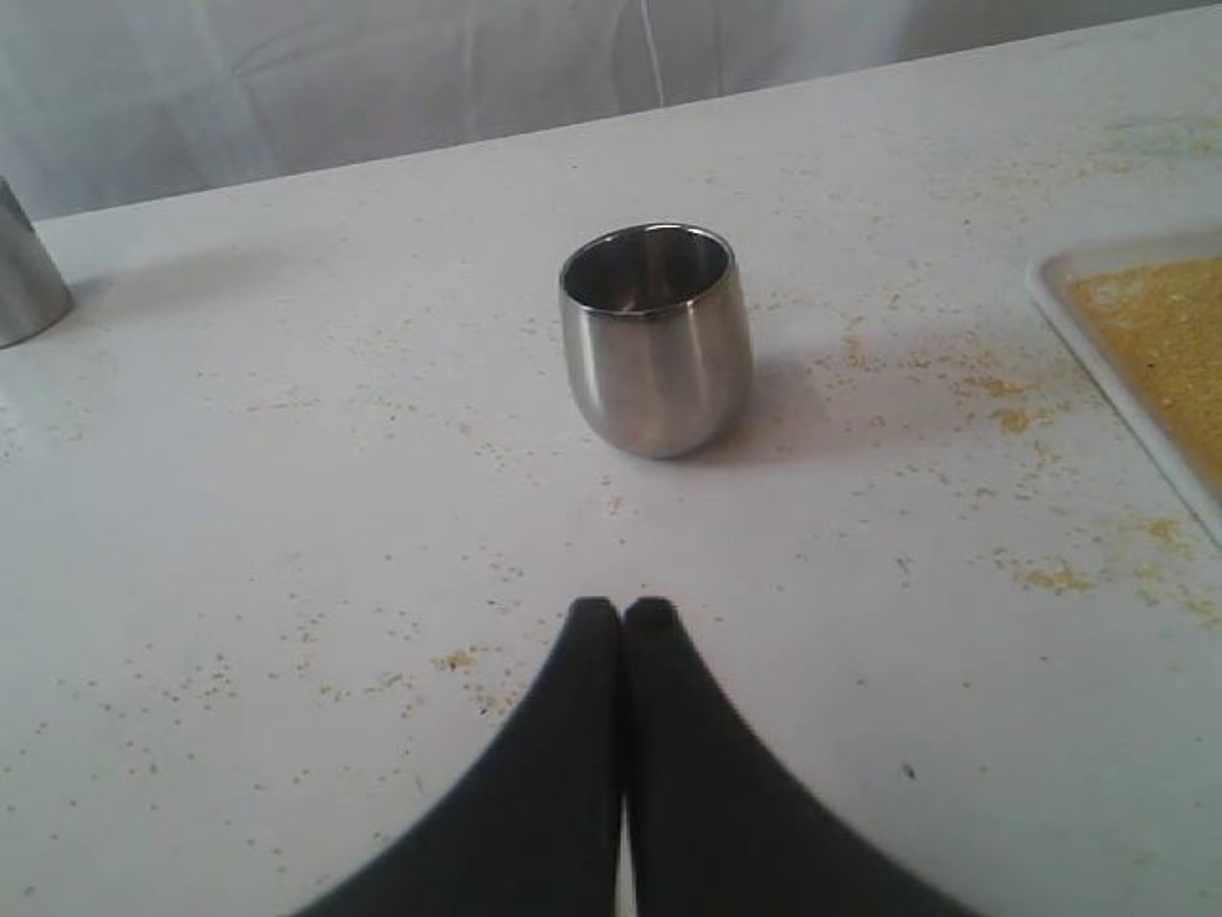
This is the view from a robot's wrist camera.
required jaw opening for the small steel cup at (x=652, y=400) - 0.069 m.
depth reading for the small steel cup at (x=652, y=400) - 0.344 m.
